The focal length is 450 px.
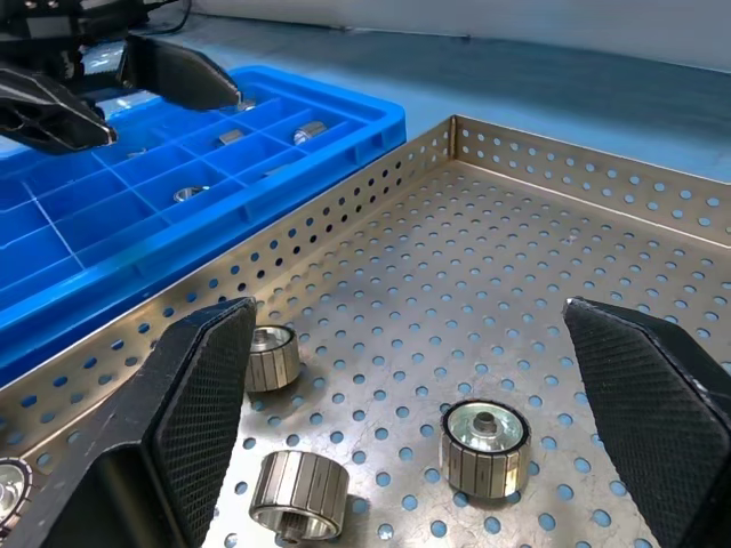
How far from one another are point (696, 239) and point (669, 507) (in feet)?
0.883

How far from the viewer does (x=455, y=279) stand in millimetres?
273

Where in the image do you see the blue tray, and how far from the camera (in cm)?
(308, 133), 37.8 cm

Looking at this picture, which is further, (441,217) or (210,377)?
(441,217)

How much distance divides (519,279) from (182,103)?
0.209m

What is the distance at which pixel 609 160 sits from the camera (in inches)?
11.68

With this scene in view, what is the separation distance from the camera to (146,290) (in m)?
0.243

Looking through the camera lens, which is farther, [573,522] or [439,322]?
[439,322]

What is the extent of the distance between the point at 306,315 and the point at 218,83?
0.433 ft

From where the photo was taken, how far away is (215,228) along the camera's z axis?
26.1 centimetres

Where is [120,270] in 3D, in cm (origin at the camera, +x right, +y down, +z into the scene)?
(-12.2, -0.1, 23.0)

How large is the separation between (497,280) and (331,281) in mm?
101

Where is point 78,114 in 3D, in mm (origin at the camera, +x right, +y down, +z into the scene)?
(-95, -53, 151)

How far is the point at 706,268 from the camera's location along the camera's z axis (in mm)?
254

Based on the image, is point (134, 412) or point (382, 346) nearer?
point (134, 412)

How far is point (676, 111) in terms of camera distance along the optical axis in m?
0.395

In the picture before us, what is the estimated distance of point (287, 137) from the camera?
0.396m

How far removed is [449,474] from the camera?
17.4 cm
